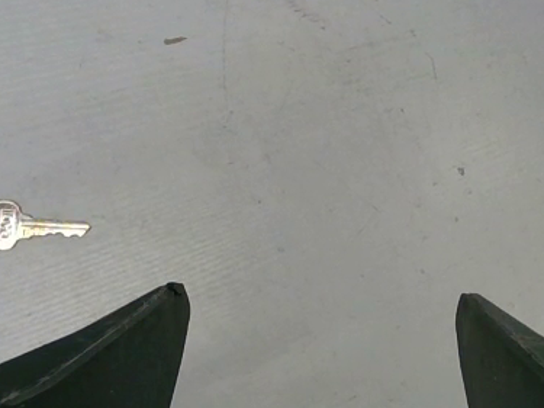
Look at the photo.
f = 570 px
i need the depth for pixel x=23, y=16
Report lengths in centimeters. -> 32.5
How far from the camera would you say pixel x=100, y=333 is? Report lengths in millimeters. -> 112
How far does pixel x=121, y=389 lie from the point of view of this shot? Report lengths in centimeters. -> 10.9
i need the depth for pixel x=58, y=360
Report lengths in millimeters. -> 98
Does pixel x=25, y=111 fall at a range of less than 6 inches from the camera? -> no
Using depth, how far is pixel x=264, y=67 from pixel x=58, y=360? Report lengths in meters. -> 0.266
